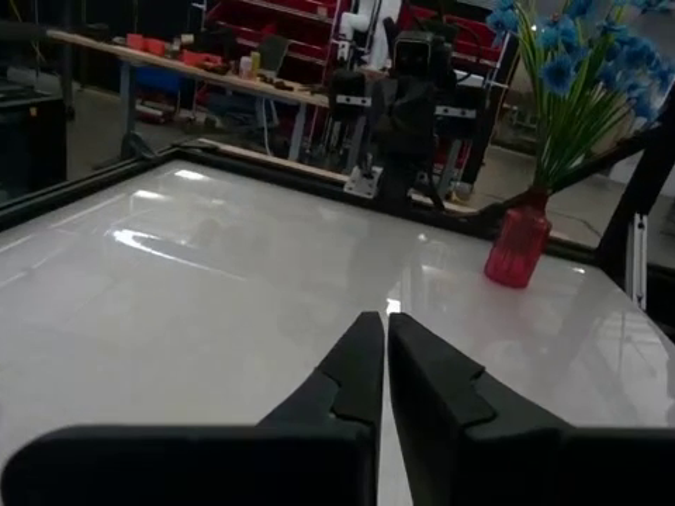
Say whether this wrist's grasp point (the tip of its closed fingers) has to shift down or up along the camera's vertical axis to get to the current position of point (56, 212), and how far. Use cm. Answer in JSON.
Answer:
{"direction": "up", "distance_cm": 6.4}

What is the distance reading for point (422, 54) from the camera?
549 mm

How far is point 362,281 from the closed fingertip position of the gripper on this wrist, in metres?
0.404

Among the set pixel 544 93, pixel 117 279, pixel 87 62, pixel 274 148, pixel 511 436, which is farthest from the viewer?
pixel 87 62

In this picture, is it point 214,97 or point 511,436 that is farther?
point 214,97

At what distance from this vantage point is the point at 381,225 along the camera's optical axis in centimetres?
69.5

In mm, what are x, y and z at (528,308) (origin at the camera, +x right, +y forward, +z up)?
(229, 541, -67)

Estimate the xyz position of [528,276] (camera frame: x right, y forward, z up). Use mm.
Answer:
(248, 585, -30)

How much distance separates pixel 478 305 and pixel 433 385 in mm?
477

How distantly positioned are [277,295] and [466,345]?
18.9 cm

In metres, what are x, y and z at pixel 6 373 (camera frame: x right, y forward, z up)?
(-0.210, 0.290, -0.076)

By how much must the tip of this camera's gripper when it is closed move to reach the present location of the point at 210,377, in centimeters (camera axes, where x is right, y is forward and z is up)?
(-10.3, 21.6, -6.9)

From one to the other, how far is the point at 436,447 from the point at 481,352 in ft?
1.275

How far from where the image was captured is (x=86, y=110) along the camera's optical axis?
4.308m

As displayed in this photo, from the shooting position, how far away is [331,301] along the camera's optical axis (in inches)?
18.04

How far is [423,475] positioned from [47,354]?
31.8 cm

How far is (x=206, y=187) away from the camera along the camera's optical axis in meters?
0.673

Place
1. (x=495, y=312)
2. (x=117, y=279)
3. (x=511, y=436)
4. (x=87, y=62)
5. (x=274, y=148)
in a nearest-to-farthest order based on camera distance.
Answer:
(x=511, y=436) → (x=117, y=279) → (x=495, y=312) → (x=274, y=148) → (x=87, y=62)

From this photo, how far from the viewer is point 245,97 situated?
3756 mm

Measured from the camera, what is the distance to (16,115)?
2.085 meters

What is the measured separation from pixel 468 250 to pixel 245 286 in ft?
1.208

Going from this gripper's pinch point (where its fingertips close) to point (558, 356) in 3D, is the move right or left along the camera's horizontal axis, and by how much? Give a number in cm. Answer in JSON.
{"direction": "right", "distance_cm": 21.3}

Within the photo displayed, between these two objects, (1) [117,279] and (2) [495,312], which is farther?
(2) [495,312]

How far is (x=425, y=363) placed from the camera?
7.7cm

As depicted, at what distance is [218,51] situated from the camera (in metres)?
3.372

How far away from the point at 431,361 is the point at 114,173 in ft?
2.067
